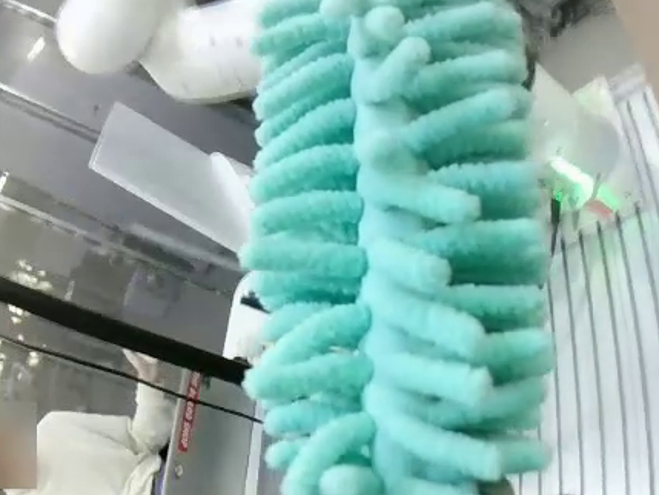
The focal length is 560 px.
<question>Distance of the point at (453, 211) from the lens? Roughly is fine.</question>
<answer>approximately 10 centimetres</answer>
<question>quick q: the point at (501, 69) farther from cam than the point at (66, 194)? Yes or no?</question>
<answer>no</answer>
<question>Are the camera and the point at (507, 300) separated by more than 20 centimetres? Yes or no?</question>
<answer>no</answer>
